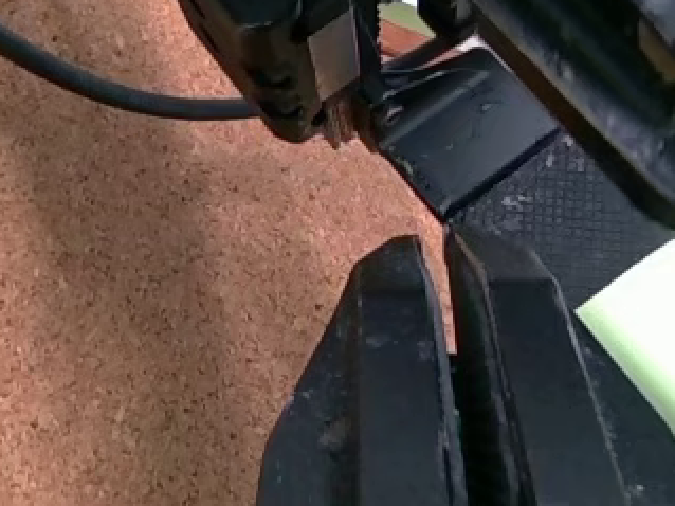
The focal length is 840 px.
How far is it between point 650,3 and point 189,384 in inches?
5.42

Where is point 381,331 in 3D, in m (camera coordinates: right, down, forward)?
(0.004, 0.007, 0.075)

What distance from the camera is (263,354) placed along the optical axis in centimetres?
19.6

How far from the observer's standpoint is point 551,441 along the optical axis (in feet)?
0.214

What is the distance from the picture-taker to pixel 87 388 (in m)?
0.166

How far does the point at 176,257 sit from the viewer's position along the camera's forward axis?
19.5 centimetres

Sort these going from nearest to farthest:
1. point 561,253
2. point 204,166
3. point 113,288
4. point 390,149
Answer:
point 561,253 → point 390,149 → point 113,288 → point 204,166

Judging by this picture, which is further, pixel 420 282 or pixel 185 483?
pixel 185 483

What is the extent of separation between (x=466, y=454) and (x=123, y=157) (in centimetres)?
14.7

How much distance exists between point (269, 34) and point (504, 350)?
2.24 inches

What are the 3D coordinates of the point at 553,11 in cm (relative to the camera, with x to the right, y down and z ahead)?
(1.9, -2.1, 7.2)

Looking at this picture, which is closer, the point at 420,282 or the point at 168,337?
the point at 420,282

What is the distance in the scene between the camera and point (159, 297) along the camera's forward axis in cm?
18.7

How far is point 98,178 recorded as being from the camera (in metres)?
0.193

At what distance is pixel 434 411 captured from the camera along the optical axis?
68 mm

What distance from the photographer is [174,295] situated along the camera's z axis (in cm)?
18.9

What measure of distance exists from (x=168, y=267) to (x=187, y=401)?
3.2 centimetres

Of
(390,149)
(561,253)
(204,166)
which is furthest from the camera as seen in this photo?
(204,166)

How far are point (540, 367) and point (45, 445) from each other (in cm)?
11.3

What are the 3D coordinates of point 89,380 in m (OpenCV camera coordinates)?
(-0.048, 0.025, 0.167)

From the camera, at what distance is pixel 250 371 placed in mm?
192

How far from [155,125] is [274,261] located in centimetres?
4.6

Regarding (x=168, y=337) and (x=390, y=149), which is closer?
(x=390, y=149)
